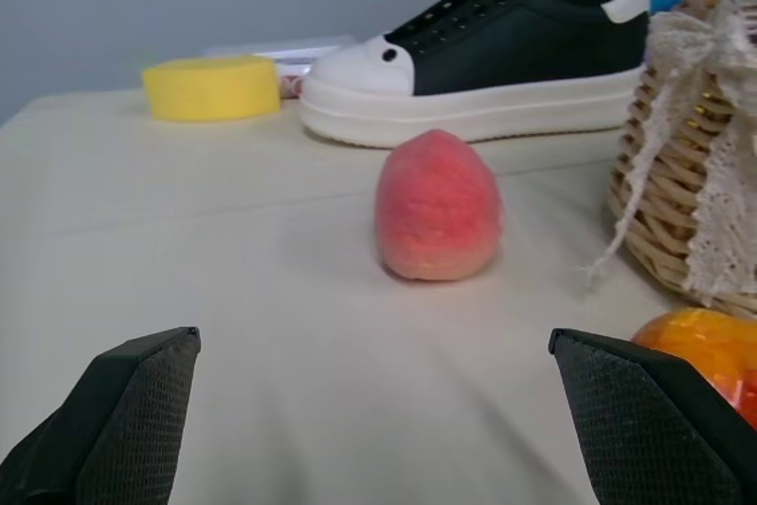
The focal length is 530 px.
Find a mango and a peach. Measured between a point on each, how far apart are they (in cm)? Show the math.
Mango: pixel (702, 354), depth ≈ 15.0 cm
Peach: pixel (438, 206), depth ≈ 22.4 cm
Offset in the image plane ≈ 8.3 cm
Depth offset = 22.4 - 15.0 = 7.4 cm
Distance = √(offset in the image plane² + depth offset²) = √(8.3² + 7.4²) = 11.1 cm
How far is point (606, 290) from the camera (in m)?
0.238
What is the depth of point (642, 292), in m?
0.235
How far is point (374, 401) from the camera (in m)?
0.192
